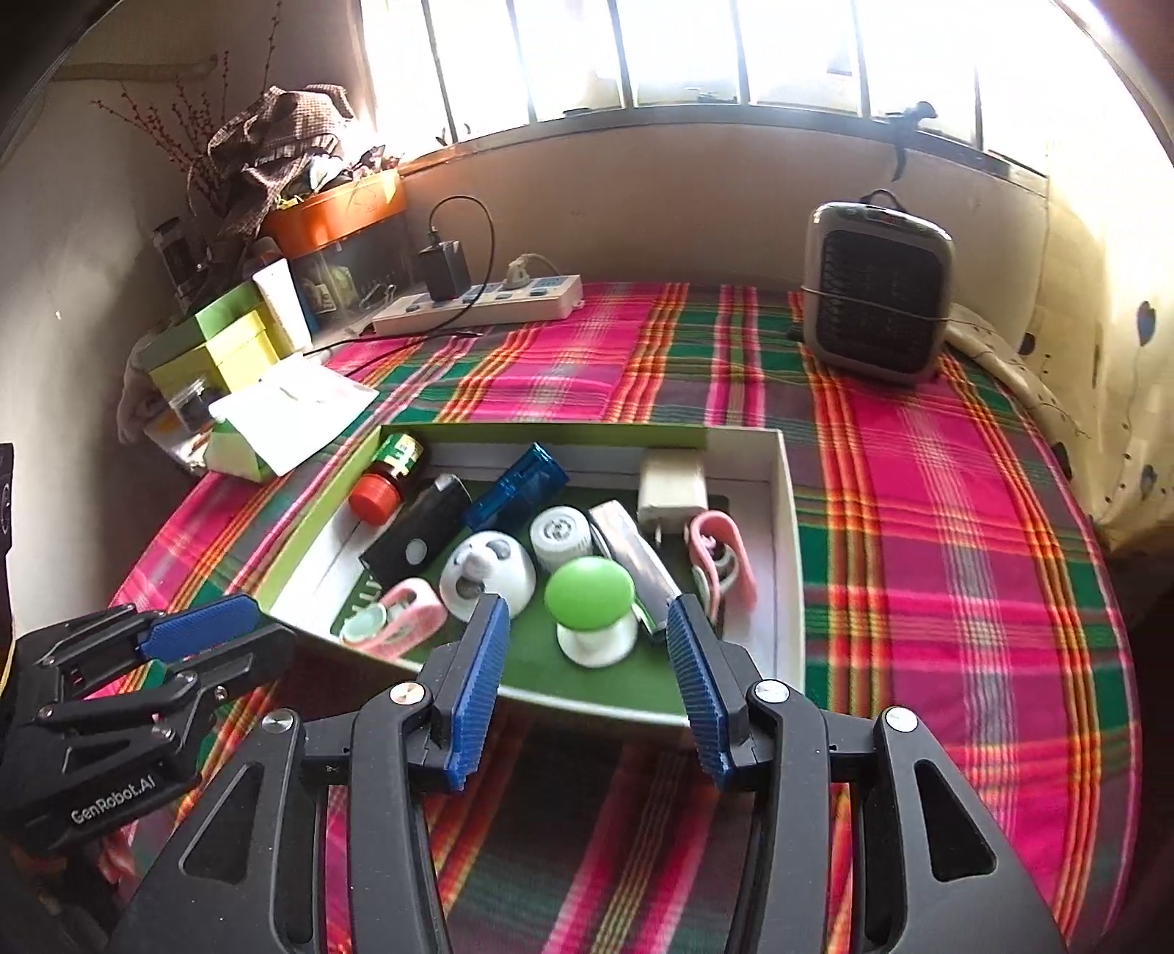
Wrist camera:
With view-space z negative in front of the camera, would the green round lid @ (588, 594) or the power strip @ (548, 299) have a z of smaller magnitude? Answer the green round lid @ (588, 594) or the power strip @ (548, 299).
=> the green round lid
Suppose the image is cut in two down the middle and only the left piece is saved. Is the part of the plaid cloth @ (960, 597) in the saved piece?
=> no
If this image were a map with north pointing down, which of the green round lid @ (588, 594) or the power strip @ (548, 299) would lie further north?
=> the green round lid
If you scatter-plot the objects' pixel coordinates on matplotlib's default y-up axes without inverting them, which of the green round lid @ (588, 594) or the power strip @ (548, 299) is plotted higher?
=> the green round lid
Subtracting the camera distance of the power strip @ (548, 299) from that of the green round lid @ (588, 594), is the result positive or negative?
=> negative
